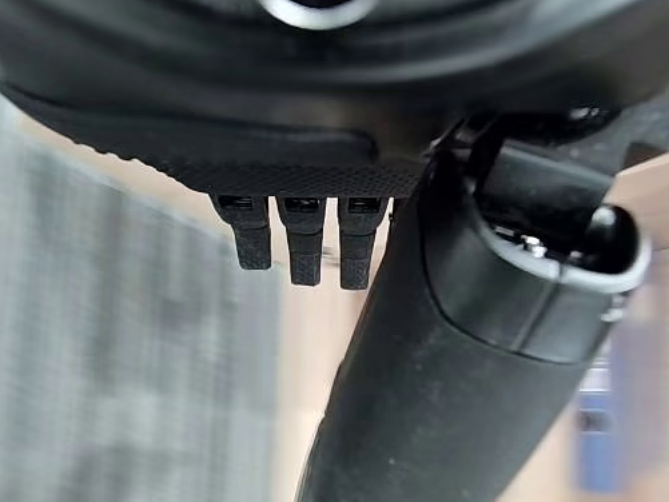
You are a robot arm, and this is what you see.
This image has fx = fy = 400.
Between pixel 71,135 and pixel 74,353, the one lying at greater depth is pixel 74,353.
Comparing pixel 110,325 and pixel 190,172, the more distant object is pixel 110,325.
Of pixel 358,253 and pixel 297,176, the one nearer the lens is pixel 297,176.
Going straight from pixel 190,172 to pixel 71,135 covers 2.3 cm.
